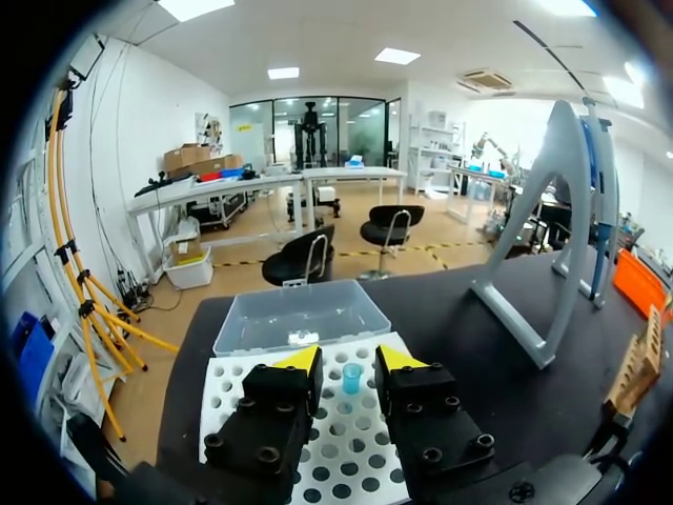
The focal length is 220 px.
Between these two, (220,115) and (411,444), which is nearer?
(411,444)

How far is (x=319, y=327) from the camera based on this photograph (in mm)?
209

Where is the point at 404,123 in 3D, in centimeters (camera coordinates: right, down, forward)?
(122.5, -302.4, 404.2)

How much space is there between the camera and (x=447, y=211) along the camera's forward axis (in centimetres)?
327.0

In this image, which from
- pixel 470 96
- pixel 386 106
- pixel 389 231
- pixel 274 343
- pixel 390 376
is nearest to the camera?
pixel 390 376

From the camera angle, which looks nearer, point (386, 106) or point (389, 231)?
point (389, 231)

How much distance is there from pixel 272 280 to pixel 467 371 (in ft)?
3.248

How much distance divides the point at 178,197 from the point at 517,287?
1.859 metres

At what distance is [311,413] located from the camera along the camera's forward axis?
7.9 cm

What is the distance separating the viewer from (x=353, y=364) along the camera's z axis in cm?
10.7

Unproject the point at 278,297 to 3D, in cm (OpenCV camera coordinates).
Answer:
(-7.3, 3.5, 22.5)

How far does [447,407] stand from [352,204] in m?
3.627

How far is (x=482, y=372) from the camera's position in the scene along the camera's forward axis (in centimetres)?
17.3

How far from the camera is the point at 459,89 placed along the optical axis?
11.009 feet

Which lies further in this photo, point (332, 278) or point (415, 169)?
point (415, 169)

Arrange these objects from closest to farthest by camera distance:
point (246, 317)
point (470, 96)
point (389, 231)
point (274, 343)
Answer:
point (274, 343) < point (246, 317) < point (389, 231) < point (470, 96)

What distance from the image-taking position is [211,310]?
0.822 ft

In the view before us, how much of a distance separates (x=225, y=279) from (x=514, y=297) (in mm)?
1872

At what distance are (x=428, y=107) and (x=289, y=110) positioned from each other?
3.262 metres

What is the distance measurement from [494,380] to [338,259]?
6.069 ft

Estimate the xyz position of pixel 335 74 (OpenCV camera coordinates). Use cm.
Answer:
(-24.3, -393.8, 340.4)

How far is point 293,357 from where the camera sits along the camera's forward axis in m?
0.096

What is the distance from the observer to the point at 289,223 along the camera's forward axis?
2.793 m
